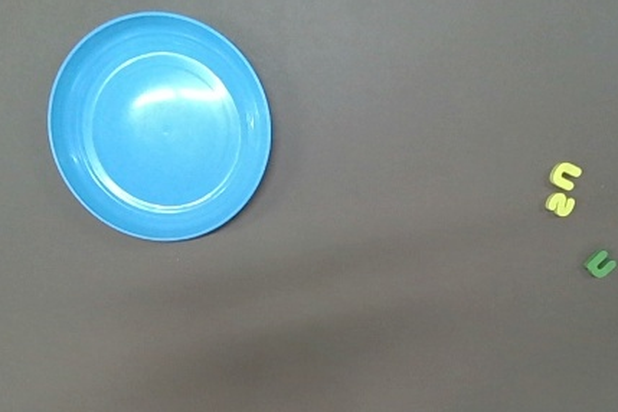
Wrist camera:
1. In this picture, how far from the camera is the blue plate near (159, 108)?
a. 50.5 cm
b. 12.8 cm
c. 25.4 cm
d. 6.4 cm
a.
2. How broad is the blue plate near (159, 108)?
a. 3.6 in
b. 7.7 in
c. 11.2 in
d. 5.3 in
b.
